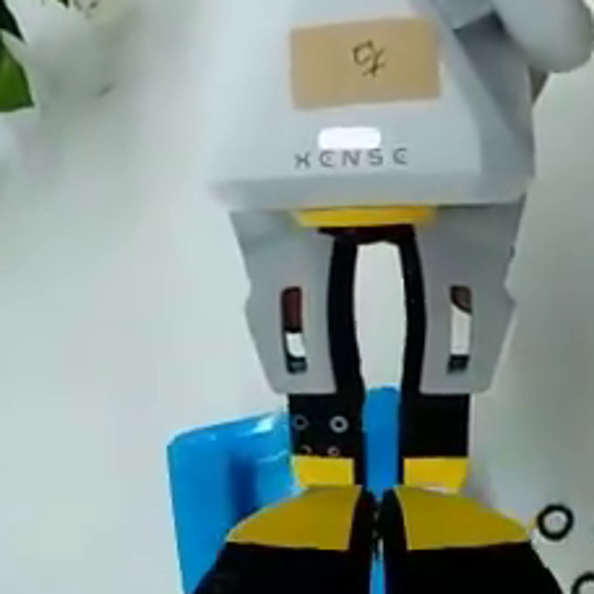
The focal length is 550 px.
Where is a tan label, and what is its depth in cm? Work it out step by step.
Pixel: (358, 61)
Endpoints: (293, 68), (438, 56)
Span in pixels = sqrt((438 - 293)**2 + (68 - 56)**2) = 145 px
True span ~ 2.5 cm
Distance = focal length * true span / span in pixels = 550 * 2.5 / 145 = 9.5 cm
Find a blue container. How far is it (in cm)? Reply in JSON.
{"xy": [233, 470], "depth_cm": 27.7}
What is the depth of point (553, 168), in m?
0.35
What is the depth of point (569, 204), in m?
0.33
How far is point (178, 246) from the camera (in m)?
0.38
